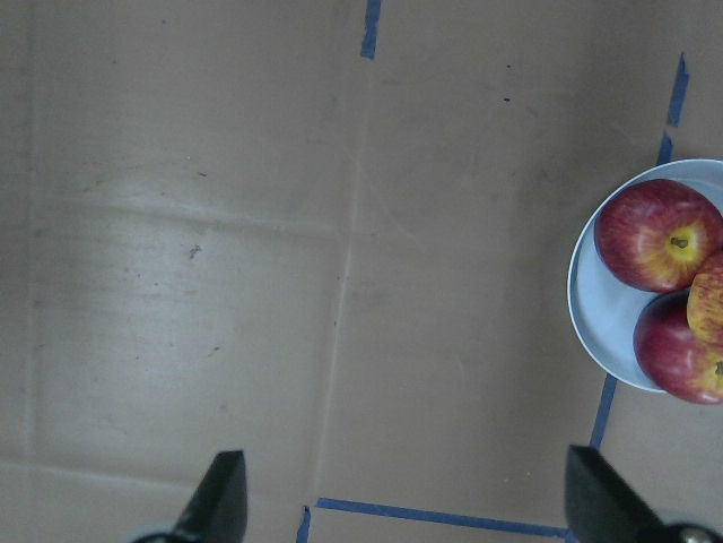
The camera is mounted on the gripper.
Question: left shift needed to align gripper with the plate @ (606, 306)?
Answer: no

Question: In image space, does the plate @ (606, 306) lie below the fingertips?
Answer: no

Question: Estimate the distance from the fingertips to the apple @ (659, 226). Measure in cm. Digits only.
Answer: 26.7

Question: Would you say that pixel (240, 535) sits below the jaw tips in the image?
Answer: yes

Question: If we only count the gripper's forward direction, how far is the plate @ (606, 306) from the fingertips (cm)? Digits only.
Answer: 26.0

